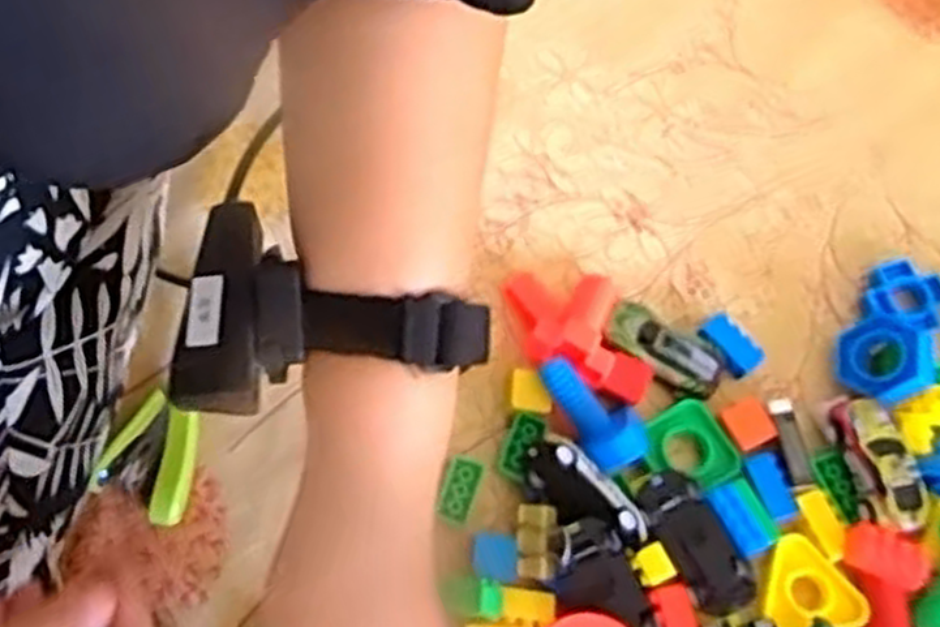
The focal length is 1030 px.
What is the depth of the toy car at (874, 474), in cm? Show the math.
Edge pixels: (856, 399), (911, 534)
Actual span ~ 7.1 cm
Span in the image = sqrt((911 - 856)**2 + (534 - 399)**2) = 146 px
Distance = focal length * actual span / span in the image = 1030 * 7.1 / 146 = 50.1 cm
